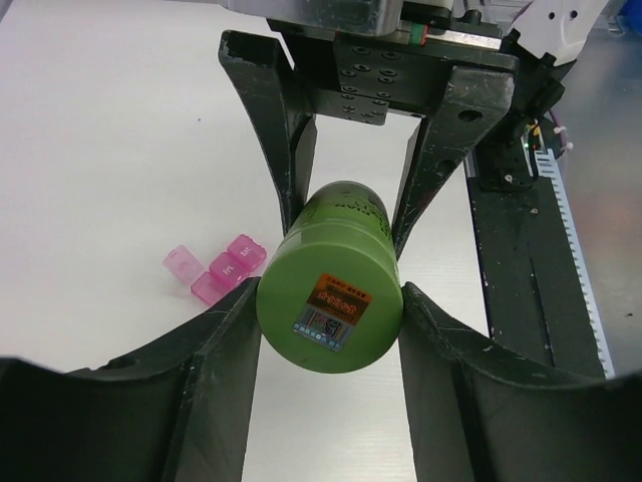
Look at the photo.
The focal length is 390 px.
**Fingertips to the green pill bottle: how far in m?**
0.024 m

